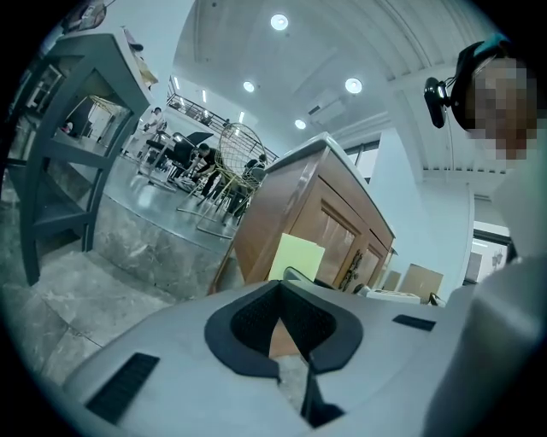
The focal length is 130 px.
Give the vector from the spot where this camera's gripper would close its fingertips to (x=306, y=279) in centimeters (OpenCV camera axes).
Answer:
(3.7, 4.1, 7.1)

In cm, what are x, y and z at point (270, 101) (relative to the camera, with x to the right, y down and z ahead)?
(-23.4, -471.9, 422.5)

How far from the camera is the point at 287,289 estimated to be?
0.09m

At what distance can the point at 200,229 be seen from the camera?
2.298 ft

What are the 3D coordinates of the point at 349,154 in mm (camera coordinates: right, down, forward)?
(2854, -2429, 4327)

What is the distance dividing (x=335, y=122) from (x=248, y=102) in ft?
12.15

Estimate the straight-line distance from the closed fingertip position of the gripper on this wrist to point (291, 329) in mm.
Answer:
46

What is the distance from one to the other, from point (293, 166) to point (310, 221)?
18.0cm

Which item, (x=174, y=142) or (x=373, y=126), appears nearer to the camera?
(x=174, y=142)

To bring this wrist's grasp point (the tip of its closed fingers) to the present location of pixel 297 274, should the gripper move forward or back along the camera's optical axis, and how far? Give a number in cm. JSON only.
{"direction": "forward", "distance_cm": 7.6}

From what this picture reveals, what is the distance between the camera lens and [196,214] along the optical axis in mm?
1004

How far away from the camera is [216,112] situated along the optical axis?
455.4cm

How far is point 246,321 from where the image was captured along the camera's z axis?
0.218 ft

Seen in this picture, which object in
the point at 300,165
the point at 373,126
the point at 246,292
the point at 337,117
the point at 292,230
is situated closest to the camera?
the point at 246,292

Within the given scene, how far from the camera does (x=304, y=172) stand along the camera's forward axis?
0.897ft

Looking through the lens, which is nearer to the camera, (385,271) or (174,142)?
(174,142)

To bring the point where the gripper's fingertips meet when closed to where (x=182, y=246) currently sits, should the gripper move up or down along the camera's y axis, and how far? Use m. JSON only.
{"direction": "down", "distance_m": 0.072}

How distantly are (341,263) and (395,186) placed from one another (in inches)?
126.41

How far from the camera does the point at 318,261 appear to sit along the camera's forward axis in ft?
0.64

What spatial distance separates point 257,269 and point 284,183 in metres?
0.23

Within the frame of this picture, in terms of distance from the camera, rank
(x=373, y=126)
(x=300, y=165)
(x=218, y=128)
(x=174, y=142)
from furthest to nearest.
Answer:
(x=218, y=128) > (x=373, y=126) > (x=174, y=142) > (x=300, y=165)

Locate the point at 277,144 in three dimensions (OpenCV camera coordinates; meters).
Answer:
(0.054, -3.632, 5.933)

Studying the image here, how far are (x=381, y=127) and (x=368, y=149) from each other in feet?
2.94

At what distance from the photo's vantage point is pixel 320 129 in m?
4.82

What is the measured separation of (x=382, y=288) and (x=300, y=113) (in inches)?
243.37

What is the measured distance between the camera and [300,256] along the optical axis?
205mm

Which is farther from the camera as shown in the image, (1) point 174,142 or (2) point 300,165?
(1) point 174,142
